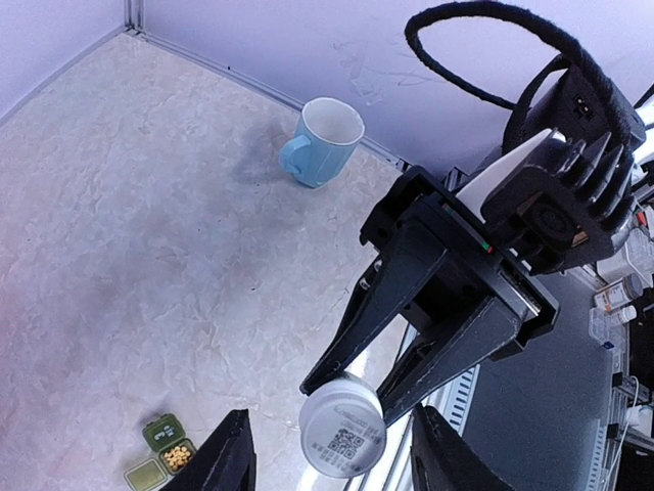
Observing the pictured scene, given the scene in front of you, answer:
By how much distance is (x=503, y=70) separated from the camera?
0.455m

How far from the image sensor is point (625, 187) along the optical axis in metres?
0.067

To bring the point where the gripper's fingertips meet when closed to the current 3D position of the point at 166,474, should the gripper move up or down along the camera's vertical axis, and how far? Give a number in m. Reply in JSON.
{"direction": "down", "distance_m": 0.181}

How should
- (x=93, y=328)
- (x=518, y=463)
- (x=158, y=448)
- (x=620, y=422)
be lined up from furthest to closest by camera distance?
1. (x=620, y=422)
2. (x=518, y=463)
3. (x=93, y=328)
4. (x=158, y=448)

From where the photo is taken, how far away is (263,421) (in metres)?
0.361

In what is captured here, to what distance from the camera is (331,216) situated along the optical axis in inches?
19.94

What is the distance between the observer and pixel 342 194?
529 mm

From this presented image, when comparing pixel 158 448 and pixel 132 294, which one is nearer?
pixel 158 448

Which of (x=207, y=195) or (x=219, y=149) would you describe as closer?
(x=207, y=195)

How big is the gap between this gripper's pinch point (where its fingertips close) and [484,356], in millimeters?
69

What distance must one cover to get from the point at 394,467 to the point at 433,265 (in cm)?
35.6

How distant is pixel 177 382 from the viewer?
0.351 metres

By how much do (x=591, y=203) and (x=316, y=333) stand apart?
0.383 m

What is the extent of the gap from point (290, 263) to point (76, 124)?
1.309ft

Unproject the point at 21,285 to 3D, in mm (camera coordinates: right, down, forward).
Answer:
(-372, 48, 326)

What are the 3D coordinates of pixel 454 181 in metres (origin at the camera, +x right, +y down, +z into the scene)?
(0.228, -0.117, 0.622)

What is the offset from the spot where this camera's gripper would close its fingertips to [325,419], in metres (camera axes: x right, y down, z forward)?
(-0.002, 0.001, 0.004)

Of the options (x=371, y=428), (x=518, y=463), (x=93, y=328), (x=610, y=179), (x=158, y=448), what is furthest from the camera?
(x=518, y=463)

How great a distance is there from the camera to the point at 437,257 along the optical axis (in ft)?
0.453

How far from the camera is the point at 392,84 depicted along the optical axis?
1.812ft

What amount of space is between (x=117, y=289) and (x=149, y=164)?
0.605ft

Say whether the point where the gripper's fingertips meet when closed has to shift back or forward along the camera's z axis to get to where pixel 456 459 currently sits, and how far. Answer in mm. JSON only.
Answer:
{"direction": "back", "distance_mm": 30}

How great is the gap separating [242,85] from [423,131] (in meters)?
0.327

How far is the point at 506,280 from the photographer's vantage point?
14.4 cm

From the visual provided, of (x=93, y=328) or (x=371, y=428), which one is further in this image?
(x=93, y=328)

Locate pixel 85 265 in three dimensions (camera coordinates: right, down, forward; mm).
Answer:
(-292, 23, 367)

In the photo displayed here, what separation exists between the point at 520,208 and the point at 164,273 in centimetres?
39.5
